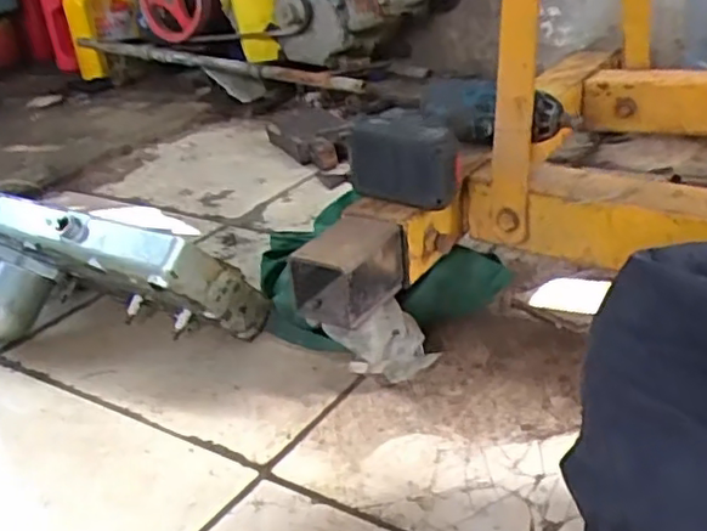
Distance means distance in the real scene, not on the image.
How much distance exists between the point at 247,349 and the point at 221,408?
0.341 feet

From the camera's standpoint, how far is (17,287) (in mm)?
833

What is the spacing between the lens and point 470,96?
85.3cm

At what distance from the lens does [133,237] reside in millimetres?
766

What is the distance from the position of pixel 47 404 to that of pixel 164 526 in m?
0.23

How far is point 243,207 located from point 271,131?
0.26 meters

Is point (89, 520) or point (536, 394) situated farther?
point (536, 394)

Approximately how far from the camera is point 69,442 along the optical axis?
717mm

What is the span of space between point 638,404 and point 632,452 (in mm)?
26

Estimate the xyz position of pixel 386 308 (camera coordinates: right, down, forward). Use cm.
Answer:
(3.2, 4.0, 73.0)

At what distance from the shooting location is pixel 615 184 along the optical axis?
74.0cm

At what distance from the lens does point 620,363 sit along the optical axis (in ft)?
1.43

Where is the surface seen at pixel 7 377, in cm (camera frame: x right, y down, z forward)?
(-37.0, 12.0, 82.8)

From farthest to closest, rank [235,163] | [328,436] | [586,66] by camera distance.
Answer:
[235,163], [586,66], [328,436]

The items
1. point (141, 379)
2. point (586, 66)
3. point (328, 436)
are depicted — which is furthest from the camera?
point (586, 66)

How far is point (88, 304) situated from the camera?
97.5 cm

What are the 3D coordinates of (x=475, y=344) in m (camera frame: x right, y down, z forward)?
(0.130, 0.084, 0.821)

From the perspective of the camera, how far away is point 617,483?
421mm

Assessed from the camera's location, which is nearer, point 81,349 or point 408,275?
point 408,275

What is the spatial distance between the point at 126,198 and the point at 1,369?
48.6cm

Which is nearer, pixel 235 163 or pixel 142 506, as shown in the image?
pixel 142 506

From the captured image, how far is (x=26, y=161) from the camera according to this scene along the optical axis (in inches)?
54.13

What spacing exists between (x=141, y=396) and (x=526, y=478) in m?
0.38
